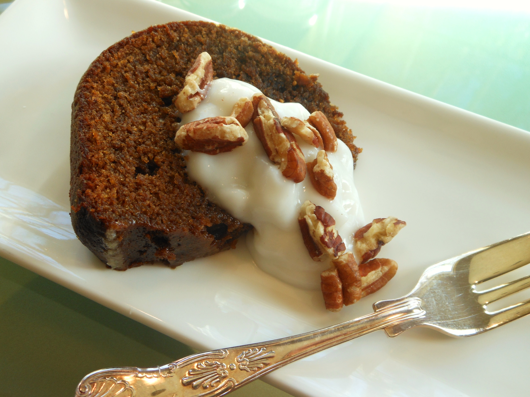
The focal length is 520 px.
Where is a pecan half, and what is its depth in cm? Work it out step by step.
Position in the image: (278, 140)
Edge pixels: (253, 96), (300, 181)
Apparent size = sqrt((300 - 253)^2 + (181 - 96)^2) = 97 px
Real size ≈ 2.7 cm
Distance from the camera = focal length * real size / apparent size = 520 * 2.7 / 97 = 14.5 cm
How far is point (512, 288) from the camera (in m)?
0.155
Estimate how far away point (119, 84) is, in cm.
14.9
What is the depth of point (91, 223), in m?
0.129
